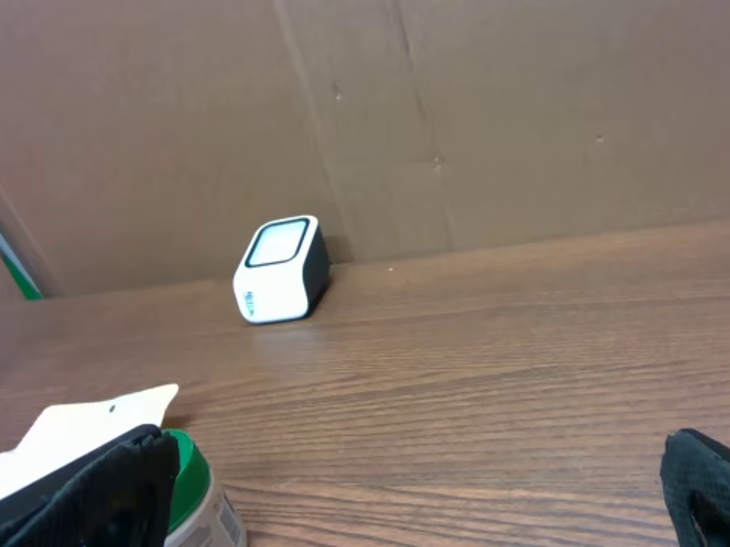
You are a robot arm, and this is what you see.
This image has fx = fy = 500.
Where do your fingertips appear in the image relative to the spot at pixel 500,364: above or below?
below
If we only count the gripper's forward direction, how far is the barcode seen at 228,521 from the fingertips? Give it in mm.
about 129 millimetres
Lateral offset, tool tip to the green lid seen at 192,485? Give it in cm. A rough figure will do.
left by 13 centimetres
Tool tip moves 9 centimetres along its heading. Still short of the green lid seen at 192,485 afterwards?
yes
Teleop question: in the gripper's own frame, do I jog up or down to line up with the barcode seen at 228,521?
down
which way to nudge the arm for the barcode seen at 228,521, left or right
left
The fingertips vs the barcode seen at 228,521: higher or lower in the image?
higher
